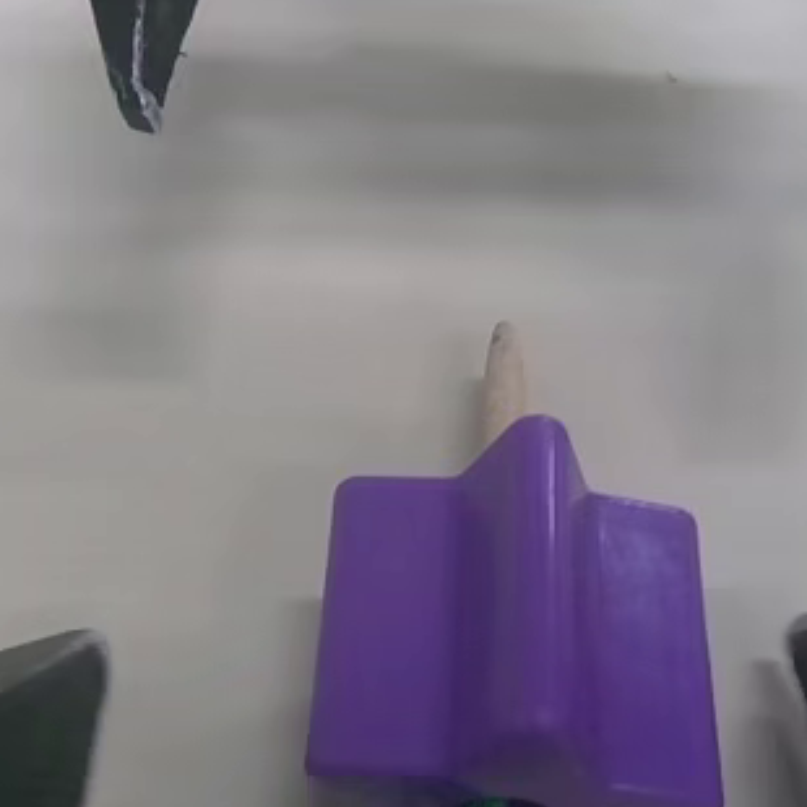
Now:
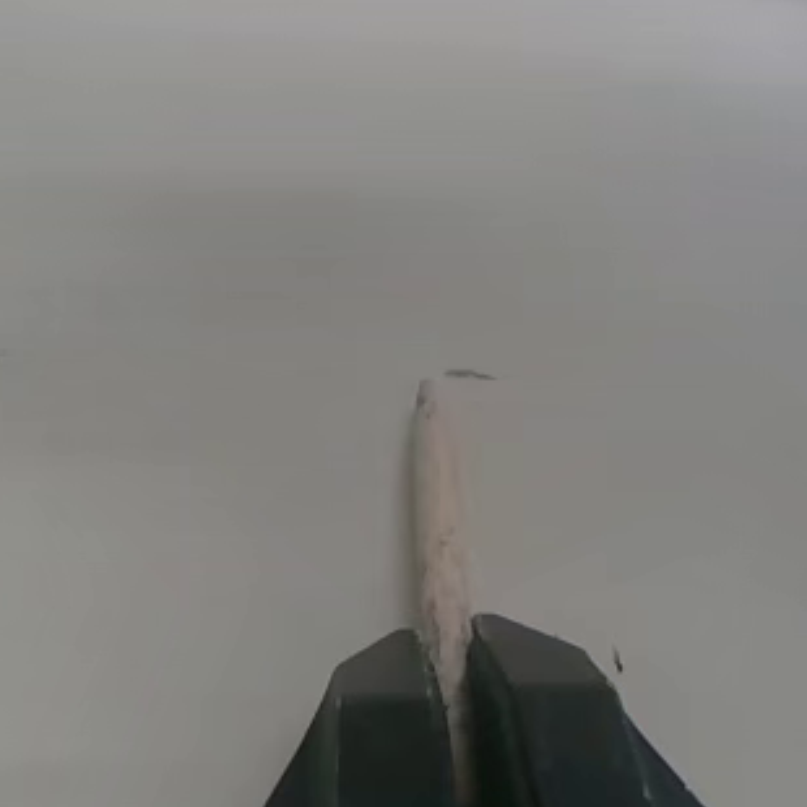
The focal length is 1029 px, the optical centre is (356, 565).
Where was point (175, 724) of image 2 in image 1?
out of view
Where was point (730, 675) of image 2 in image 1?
out of view
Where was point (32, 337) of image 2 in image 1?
out of view
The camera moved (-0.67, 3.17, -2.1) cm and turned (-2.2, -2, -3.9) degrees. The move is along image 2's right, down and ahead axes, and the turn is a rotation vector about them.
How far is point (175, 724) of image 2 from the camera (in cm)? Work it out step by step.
Match in image 1: out of view, so can't triangulate
Depth ≈ 9.4 cm
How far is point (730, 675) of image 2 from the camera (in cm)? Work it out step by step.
Match in image 1: out of view, so can't triangulate
Depth ≈ 9.8 cm
